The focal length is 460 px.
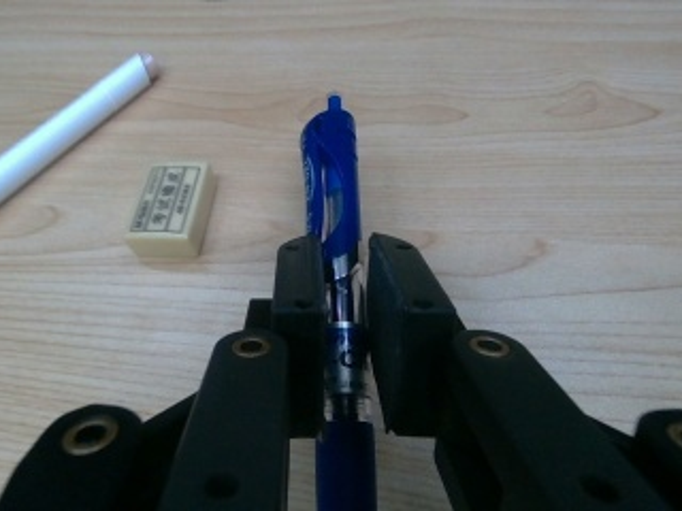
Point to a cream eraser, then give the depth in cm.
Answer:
(171,209), 14.5 cm

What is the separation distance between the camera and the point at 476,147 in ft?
0.564

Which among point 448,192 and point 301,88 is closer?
point 448,192

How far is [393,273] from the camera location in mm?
87

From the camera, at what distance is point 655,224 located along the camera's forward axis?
0.152 meters

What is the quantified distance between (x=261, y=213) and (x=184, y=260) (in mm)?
31

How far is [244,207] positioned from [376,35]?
0.109 m

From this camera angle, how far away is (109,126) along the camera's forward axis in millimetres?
185

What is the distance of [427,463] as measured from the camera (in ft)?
0.382

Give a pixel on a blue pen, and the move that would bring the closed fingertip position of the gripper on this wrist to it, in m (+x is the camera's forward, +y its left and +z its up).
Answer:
(329, 182), offset (0.002, 0.001, 0.024)

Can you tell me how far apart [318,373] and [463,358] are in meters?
0.023

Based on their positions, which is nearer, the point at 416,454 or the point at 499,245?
the point at 416,454

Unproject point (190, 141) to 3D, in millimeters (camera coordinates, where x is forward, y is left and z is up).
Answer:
(179, 60, 45)

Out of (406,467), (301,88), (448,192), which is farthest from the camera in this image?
(301,88)

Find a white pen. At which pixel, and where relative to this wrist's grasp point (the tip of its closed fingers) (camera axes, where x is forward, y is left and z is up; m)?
(7, 169), offset (0.048, 0.122, 0.039)

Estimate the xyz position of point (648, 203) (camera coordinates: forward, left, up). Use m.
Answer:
(0.157, -0.098, 0.017)

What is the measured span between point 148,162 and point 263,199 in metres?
0.051

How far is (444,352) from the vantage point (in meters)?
0.076

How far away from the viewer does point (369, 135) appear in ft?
0.581

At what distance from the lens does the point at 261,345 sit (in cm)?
7.3
